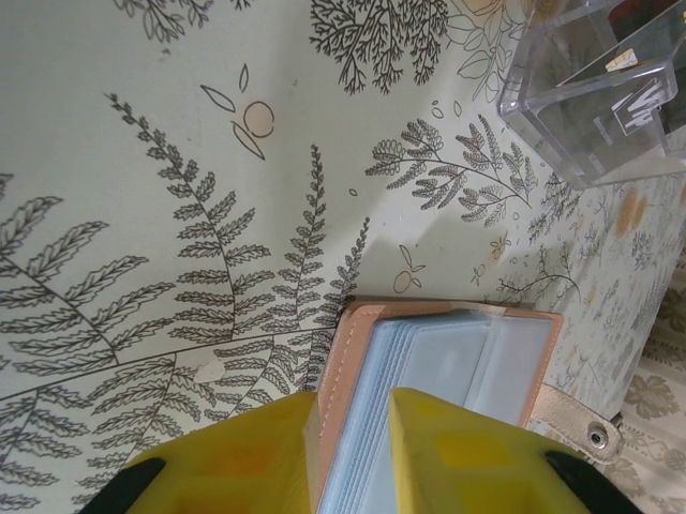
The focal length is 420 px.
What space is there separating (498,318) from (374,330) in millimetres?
77

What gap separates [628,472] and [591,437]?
58.7 centimetres

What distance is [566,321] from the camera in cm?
28.3

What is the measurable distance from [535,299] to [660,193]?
0.242 m

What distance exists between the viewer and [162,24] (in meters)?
0.070

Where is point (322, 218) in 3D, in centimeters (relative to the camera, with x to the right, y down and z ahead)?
(-0.6, -1.0, 10.7)

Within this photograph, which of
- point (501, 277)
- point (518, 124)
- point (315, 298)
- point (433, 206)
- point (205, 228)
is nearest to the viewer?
point (205, 228)

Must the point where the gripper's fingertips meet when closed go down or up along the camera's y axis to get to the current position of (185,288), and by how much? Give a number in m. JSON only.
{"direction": "up", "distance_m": 0.028}

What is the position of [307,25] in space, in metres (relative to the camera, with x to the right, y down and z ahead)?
(-0.008, -0.050, 0.089)

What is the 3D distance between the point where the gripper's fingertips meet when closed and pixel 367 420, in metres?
0.039

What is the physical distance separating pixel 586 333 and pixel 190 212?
34.3 centimetres

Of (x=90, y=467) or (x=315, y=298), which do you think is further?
(x=315, y=298)

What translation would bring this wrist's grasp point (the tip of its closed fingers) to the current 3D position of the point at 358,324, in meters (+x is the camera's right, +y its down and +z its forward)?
(0.002, -0.015, 0.025)

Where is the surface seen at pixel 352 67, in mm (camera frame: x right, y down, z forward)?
(1, -46, 100)

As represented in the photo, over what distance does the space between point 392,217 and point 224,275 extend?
2.18 inches

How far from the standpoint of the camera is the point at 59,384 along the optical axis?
76 mm

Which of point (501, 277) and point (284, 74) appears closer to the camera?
point (284, 74)

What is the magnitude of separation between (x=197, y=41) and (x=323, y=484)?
0.125 m

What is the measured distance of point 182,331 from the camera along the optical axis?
90mm

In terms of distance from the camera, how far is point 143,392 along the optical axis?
0.087 m

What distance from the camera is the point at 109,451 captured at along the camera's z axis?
0.282ft

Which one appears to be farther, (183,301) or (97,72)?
(183,301)

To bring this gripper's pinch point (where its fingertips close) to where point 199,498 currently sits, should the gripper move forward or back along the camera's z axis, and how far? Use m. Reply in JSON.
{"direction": "back", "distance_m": 0.035}

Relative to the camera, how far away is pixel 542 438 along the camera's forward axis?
6.7cm

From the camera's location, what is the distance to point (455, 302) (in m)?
0.166

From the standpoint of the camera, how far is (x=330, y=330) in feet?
0.402

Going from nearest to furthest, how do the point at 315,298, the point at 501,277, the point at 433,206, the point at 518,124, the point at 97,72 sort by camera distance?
the point at 97,72 < the point at 315,298 < the point at 433,206 < the point at 518,124 < the point at 501,277
